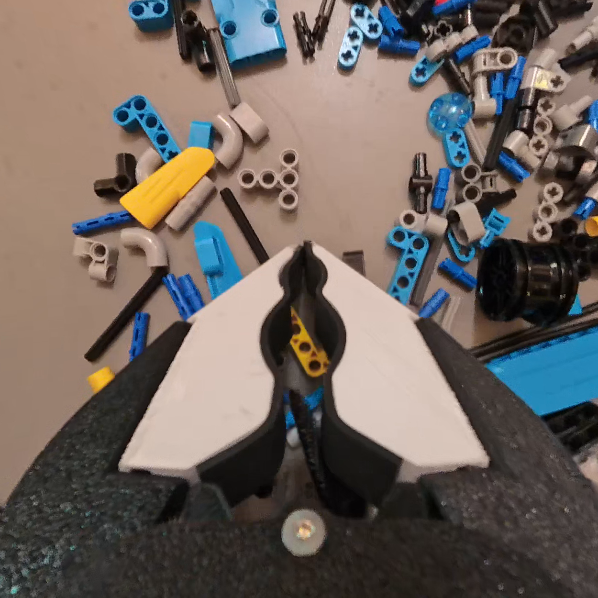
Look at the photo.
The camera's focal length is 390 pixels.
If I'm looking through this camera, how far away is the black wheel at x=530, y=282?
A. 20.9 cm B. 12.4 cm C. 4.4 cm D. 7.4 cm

B. 12.4 cm

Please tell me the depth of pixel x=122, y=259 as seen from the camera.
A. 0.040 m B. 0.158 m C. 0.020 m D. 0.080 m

B. 0.158 m

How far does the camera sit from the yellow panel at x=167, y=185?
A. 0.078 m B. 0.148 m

B. 0.148 m

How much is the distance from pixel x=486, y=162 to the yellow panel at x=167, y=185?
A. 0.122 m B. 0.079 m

A. 0.122 m

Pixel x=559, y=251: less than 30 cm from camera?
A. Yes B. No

A. Yes

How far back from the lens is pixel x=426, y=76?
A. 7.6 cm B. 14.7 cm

B. 14.7 cm

